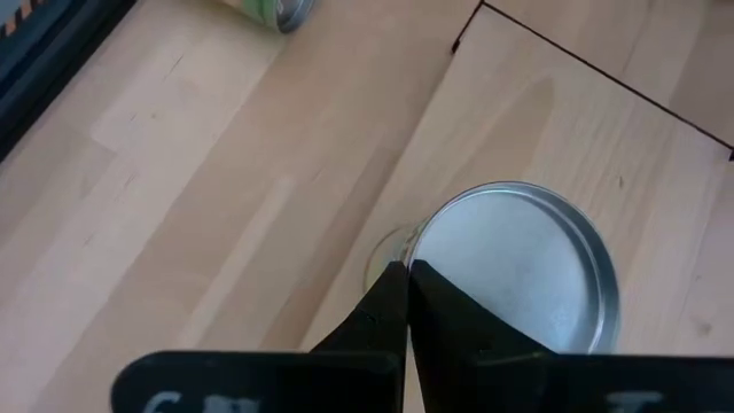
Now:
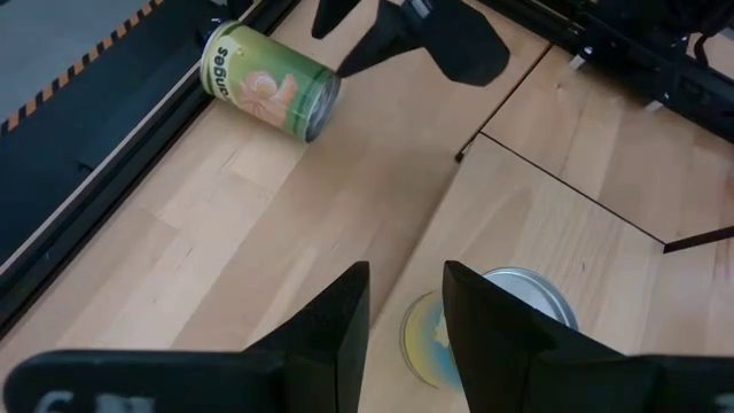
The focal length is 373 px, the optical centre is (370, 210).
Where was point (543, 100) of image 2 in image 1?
out of view
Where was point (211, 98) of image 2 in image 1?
out of view
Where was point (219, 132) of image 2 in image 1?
[166, 23]
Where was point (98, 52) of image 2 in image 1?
out of view
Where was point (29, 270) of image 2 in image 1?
out of view
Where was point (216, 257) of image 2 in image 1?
[164, 188]
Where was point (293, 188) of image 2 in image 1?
[263, 100]
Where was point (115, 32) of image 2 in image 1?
out of view
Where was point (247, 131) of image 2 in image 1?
[202, 22]
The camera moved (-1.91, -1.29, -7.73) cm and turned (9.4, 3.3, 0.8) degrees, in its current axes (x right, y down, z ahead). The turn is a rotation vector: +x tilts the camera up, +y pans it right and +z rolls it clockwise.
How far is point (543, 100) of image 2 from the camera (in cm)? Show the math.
Same point in image 1: out of view, so can't triangulate
Depth by eye ≈ 42.1 cm
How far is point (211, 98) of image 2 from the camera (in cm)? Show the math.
Same point in image 1: out of view, so can't triangulate
Depth by eye ≈ 34.5 cm
